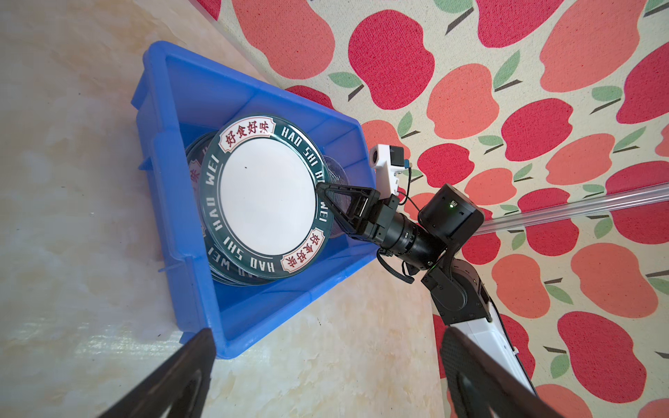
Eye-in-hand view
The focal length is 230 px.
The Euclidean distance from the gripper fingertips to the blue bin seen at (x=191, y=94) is 25.8 centimeters.
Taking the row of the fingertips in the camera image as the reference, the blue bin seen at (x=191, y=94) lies above it.
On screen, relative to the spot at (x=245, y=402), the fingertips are higher.
